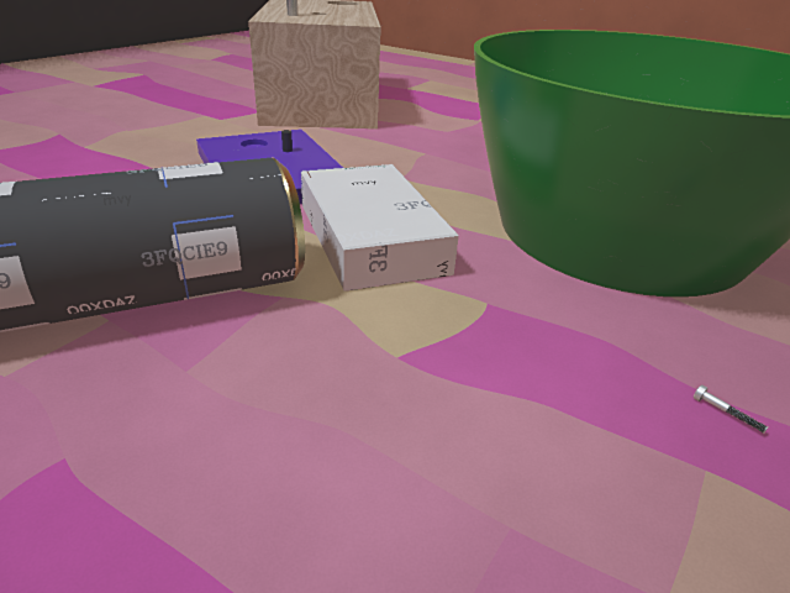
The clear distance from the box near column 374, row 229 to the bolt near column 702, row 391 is 11.0 centimetres.
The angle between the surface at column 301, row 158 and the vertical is 90°.
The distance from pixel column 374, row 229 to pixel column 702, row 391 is 14.3 centimetres.
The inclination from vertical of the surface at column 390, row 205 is 90°.
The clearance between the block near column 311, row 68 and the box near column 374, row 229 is 13.7 centimetres.
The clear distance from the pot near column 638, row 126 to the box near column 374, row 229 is 3.5 centimetres.
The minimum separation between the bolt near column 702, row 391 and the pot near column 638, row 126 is 6.0 centimetres.
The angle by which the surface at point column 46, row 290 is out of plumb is 3°.
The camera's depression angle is 34°.
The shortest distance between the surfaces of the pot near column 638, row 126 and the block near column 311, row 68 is 12.5 centimetres.
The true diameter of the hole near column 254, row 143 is 1.8 centimetres.
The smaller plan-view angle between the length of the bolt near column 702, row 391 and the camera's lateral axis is 50°.
